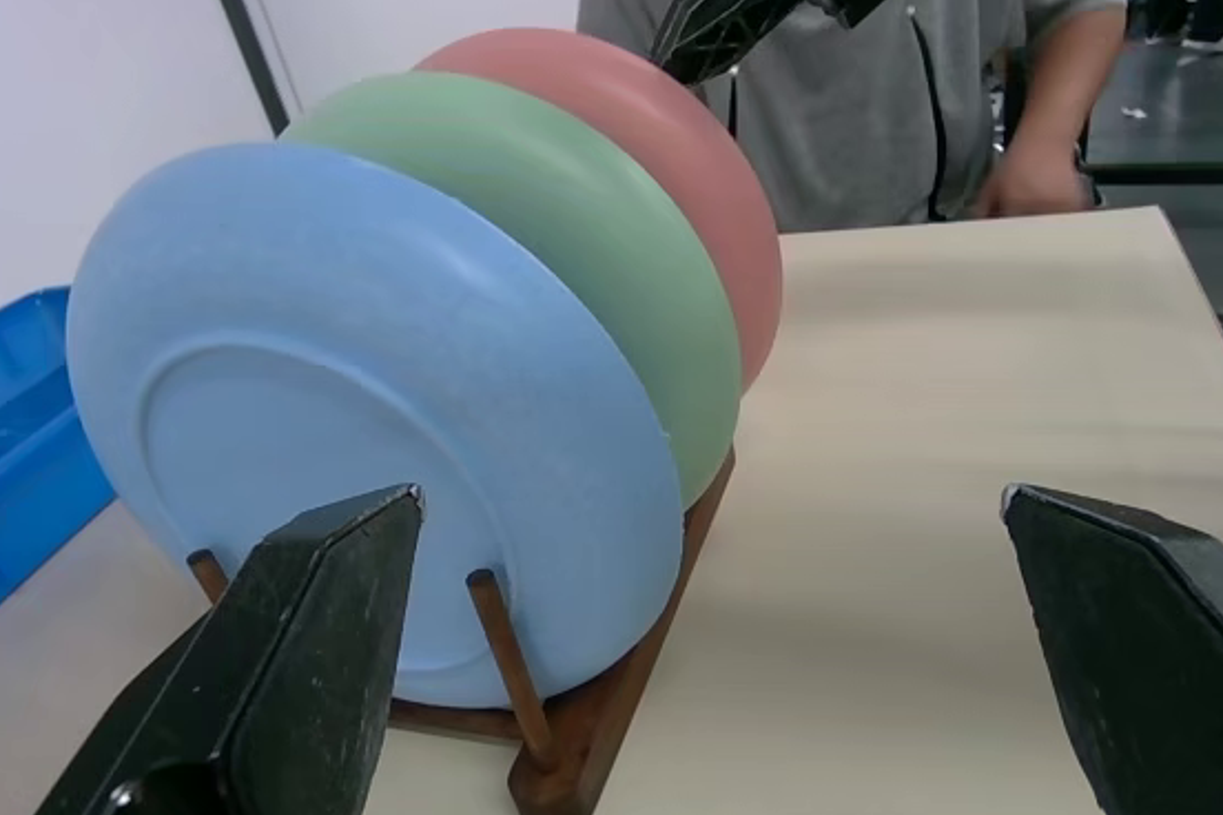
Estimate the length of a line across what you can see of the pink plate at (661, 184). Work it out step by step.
True size ~ 14.1 cm
Edge pixels: (502, 28), (780, 301)
Apparent size = sqrt((780 - 502)**2 + (301 - 28)**2) = 390 px
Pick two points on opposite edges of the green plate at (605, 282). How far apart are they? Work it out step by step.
True size ~ 14.6 cm
Edge pixels: (380, 77), (739, 404)
Apparent size = sqrt((739 - 380)**2 + (404 - 77)**2) = 486 px
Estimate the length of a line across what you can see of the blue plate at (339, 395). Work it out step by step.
True size ~ 17.4 cm
Edge pixels: (92, 245), (667, 594)
Apparent size = sqrt((667 - 92)**2 + (594 - 245)**2) = 673 px
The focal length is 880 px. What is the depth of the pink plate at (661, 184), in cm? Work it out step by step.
Distance from the camera = focal length * true size / apparent size = 880 * 14.1 / 390 = 31.8 cm
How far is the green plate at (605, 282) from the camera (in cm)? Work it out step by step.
Distance from the camera = focal length * true size / apparent size = 880 * 14.6 / 486 = 26.4 cm
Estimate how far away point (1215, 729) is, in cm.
6.7
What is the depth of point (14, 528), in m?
0.435
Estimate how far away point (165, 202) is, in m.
0.202
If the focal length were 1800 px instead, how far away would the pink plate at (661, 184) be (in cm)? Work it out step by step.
Distance from the camera = focal length * true size / apparent size = 1800 * 14.1 / 390 = 65.1 cm
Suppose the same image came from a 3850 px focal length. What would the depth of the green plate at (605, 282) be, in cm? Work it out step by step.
Distance from the camera = focal length * true size / apparent size = 3850 * 14.6 / 486 = 115.7 cm
